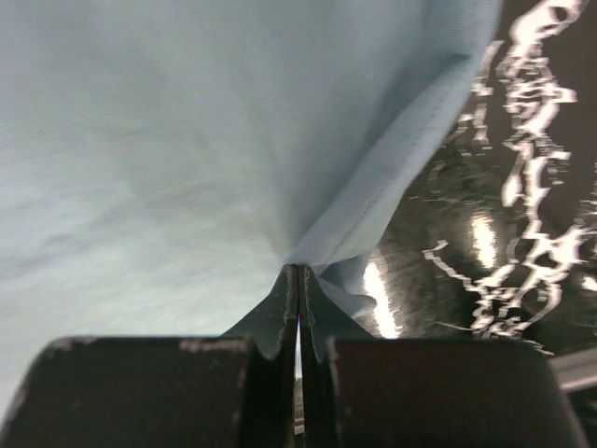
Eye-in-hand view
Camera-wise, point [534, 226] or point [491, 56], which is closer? point [491, 56]
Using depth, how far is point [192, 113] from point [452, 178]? 11.1cm
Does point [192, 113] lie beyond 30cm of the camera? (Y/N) N
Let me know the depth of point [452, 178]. 15.9cm
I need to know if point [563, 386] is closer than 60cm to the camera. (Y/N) Y
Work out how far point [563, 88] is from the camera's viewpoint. 14.0cm
